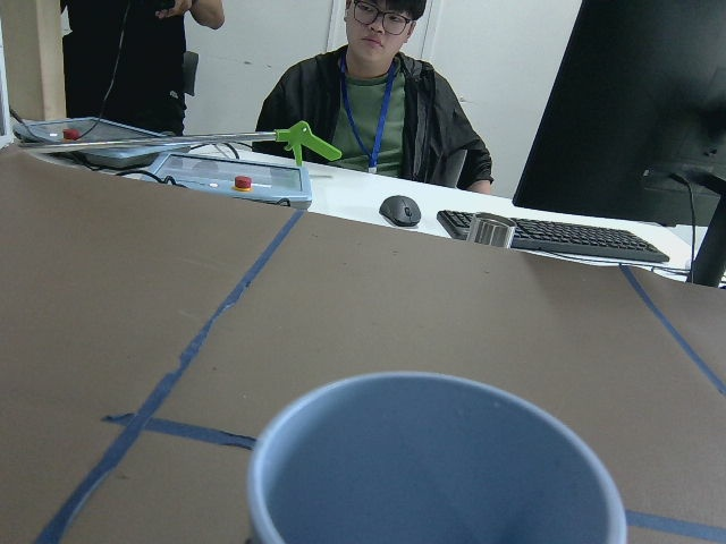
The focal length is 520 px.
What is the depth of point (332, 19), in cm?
234.1
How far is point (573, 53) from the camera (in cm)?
61.6
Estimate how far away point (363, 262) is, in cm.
53.5
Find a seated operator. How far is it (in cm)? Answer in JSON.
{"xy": [376, 91], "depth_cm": 137.5}
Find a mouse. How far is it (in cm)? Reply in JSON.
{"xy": [401, 210], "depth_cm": 99.7}
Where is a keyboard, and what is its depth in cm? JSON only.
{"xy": [557, 235], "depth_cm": 102.4}
